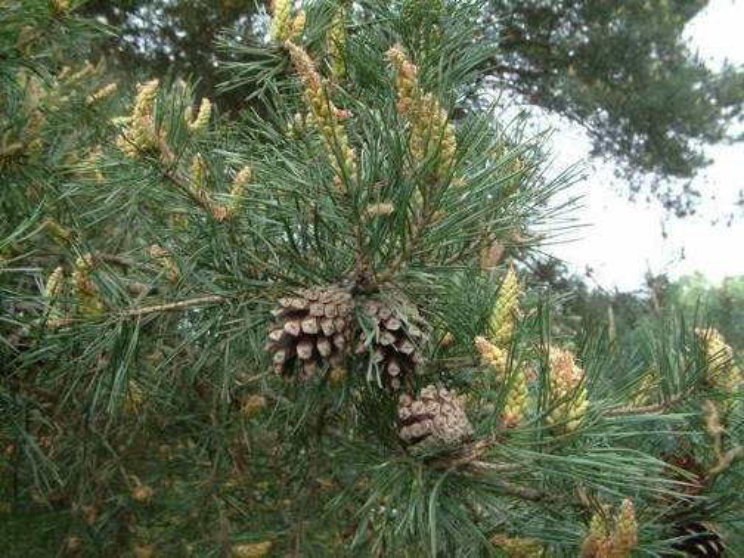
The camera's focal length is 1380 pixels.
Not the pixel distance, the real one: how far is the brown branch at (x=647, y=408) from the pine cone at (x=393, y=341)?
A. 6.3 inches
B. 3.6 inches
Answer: A.
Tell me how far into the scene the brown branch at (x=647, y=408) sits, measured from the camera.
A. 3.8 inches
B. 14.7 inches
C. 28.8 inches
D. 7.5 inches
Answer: C.
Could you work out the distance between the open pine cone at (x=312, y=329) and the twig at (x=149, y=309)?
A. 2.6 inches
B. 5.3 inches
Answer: B.
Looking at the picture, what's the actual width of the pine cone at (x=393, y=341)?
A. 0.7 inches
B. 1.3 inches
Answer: B.
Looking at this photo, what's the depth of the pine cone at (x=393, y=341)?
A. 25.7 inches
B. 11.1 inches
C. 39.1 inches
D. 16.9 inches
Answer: A.
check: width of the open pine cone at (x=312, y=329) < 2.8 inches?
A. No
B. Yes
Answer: B.
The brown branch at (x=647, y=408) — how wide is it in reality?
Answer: 0.2 inches.
